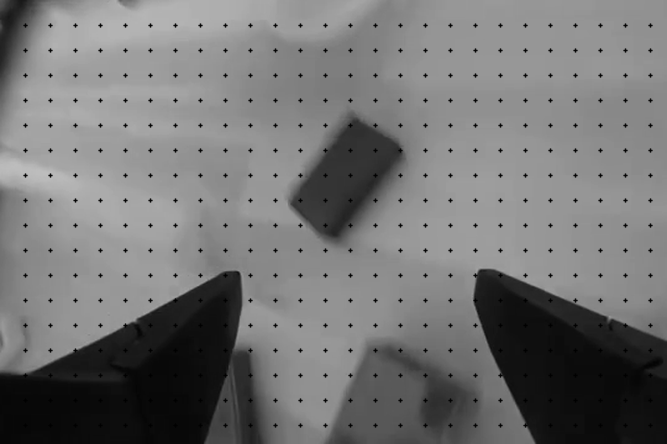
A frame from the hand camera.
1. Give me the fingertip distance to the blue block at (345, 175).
~11 cm
